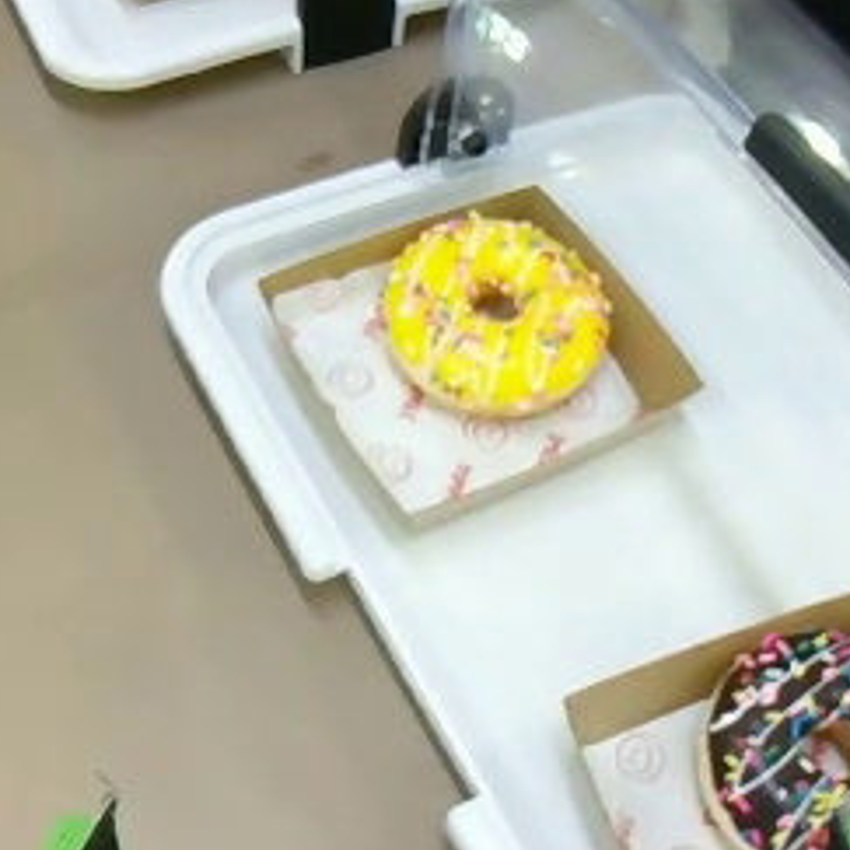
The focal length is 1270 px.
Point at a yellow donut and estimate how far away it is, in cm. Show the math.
Pixel: (498, 316)
Endpoints: (386, 316), (606, 316)
Size in pixels = 606 − 386 = 220 px
Physical size ≈ 9.1 cm
Distance from the camera = focal length × physical size ÷ size in pixels = 1270 × 9.1 ÷ 220 = 52.5 cm
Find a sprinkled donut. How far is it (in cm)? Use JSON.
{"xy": [823, 718], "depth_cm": 42.5}
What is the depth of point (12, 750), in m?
0.431
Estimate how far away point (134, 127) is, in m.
0.602
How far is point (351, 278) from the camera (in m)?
0.544
